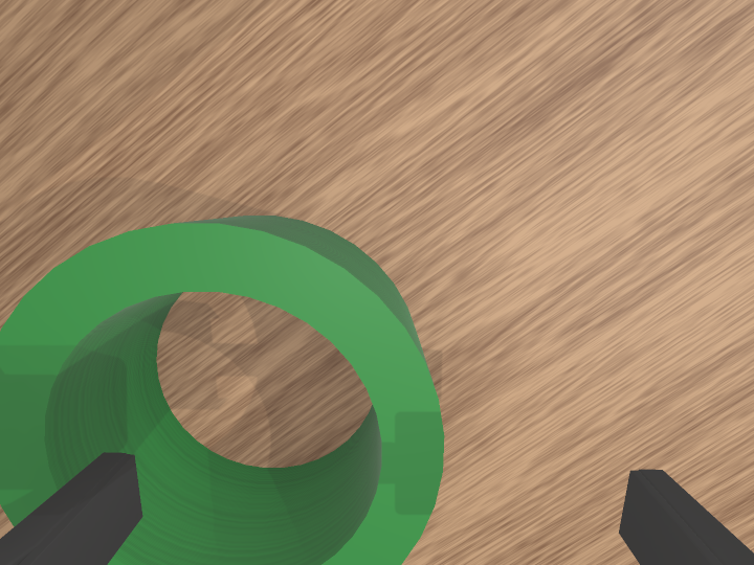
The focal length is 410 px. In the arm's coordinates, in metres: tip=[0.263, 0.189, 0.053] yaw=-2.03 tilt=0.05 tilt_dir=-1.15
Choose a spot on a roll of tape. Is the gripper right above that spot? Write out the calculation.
Roll of tape: at (187, 488)
Spot straight below the gripper: (378, 481)
Error right in the image ≈ -0.059 m
Error up in the image ≈ -0.026 m
Image right, in the arm's axes = (cos(yaw), sin(yaw)) = (cos(-2.03), sin(-2.03)) = (-0.443, -0.896)
Image up, in the arm's axes = (-sin(yaw), cos(yaw)) = (0.896, -0.443)
Move = error right · image right + error up · image up = -0.059 · (-0.443, -0.896) + (-0.026) · (0.896, -0.443) = (0.003, 0.064) m
New position = tip + move = (0.263, 0.189) + (0.003, 0.064) = (0.266, 0.253) m
Distance to move = √(0.003² + 0.064²) = 0.064 m
Lined up (within 0.02 m)? 0.064 ≥ 0.02, so no
